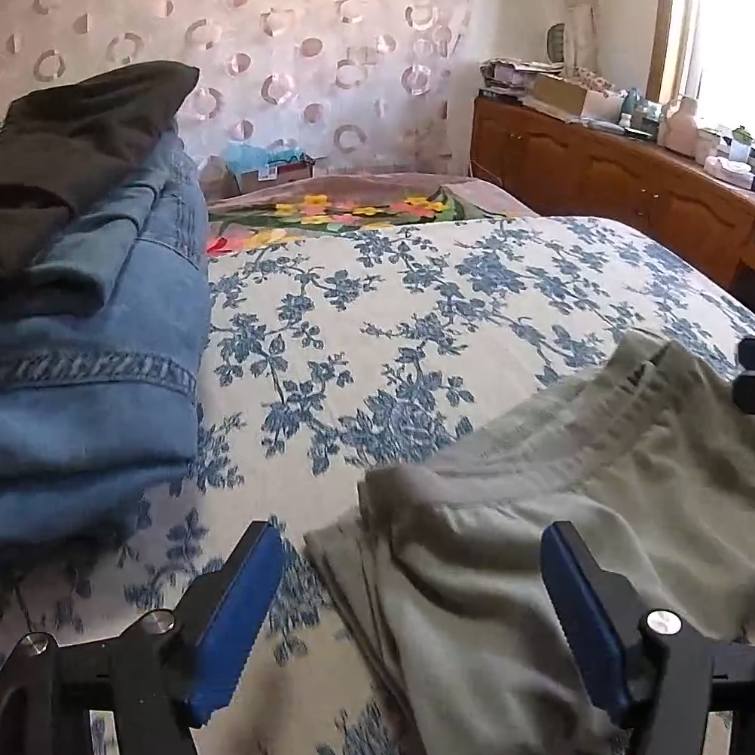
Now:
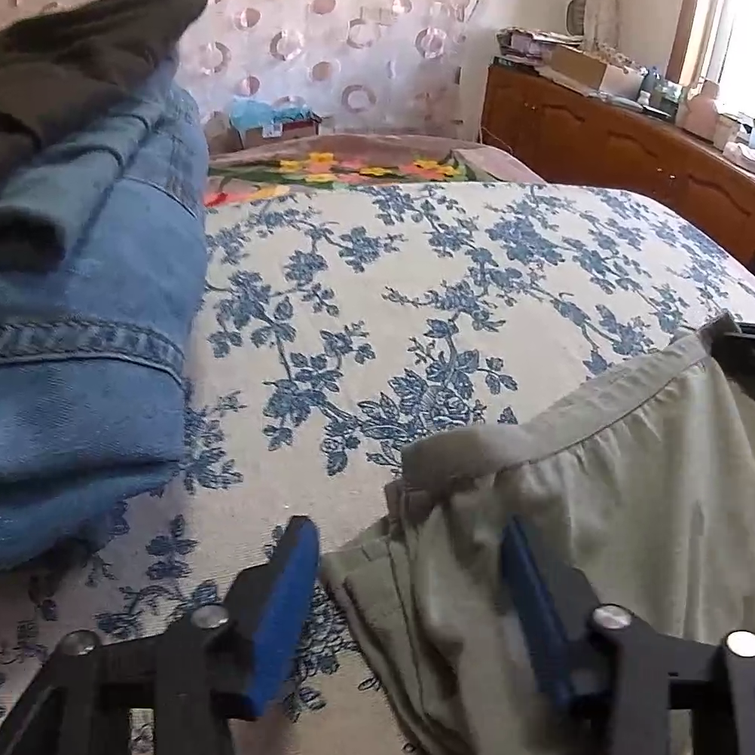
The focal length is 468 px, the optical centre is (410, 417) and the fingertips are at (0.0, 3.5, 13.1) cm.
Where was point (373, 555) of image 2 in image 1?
[347, 534]
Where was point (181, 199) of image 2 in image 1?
[188, 255]
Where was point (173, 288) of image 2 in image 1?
[186, 328]
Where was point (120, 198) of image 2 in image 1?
[139, 256]
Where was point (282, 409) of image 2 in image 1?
[276, 425]
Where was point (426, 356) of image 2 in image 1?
[396, 378]
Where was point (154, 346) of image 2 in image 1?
[174, 373]
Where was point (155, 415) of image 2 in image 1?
[176, 424]
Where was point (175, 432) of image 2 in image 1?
[192, 438]
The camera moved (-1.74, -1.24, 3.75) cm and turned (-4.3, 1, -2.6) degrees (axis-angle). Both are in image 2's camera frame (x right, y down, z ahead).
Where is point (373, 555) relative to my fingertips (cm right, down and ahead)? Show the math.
Same point in image 1: (347, 534)
Lens distortion: small
Without the rotation = (347, 534) rotated by (4.3, -1, 2.6) degrees = (335, 494)
Disparity in y = 494 - 555 = -61 px
Pixels from centre = 494 - 417 = 77 px
Depth = (focal length * move down - pixels from centre * move ahead) / disparity = (468 * (-1.24) - 77 * 3.75) / (-61) = (-580.32 - 288.75) / (-61) = -869.07 / (-61) = 14.2 cm
Right of the camera = (x - centre x) * depth / focal length = (373 - 410) * 14.2 / 468 = -1.1 cm
Down from the camera = (y - centre y) * depth / focal length = (555 - 417) * 14.2 / 468 = 4.2 cm
Offset = (right, down, depth) - fingertips = (-1.1, 4.2, 14.2) - (0.0, 3.5, 13.1) = (-1.1, 0.7, 1.1) cm
If I closed now, would that point be between the fingertips? maybe
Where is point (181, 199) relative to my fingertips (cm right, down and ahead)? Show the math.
Same point in image 1: (188, 255)
Lens distortion: too large to triangulate
Depth by eye: about 15.5 cm
Right of the camera: about -9.1 cm
Down from the camera: about -8.7 cm
Offset = (right, down, depth) - fingertips = (-9.1, -8.7, 15.5) - (0.0, 3.5, 13.1) = (-9.1, -12.2, 2.4) cm
If I closed now, would that point be between the fingertips? no
